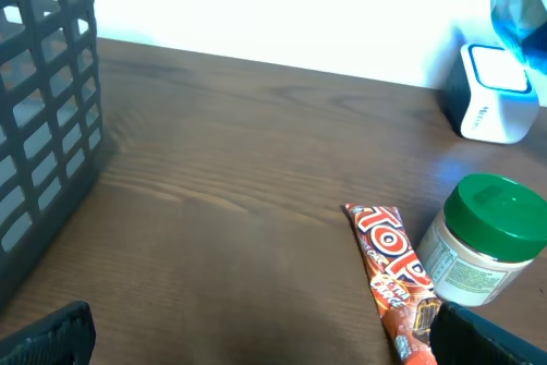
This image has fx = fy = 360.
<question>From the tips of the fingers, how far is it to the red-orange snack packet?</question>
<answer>roughly 0.188 metres</answer>
